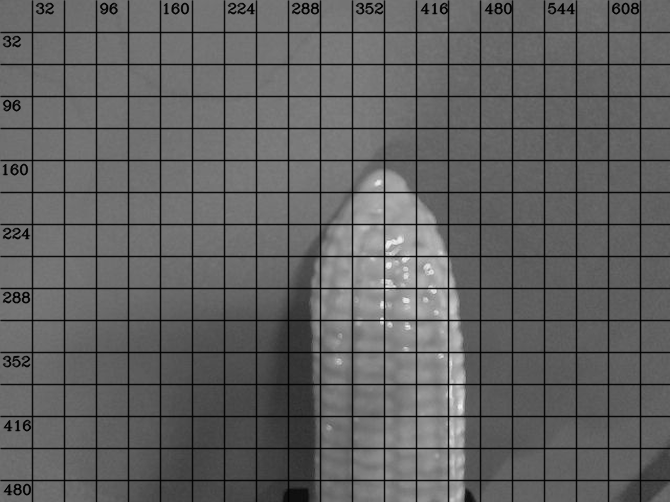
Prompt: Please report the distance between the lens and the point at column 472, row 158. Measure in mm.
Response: ~141 millimeters

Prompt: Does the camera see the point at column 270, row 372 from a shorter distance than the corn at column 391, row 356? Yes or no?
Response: no

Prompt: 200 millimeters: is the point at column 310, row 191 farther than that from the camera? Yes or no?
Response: no

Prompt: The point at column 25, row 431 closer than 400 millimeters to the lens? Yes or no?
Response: yes

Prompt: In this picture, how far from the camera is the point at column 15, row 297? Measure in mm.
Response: ~155 millimeters

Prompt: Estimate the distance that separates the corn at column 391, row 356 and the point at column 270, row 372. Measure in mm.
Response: ~52 millimeters

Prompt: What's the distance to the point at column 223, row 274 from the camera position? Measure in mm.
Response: ~150 millimeters

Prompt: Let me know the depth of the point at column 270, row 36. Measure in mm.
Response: ~136 millimeters

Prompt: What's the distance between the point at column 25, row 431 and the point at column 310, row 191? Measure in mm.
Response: ~128 millimeters

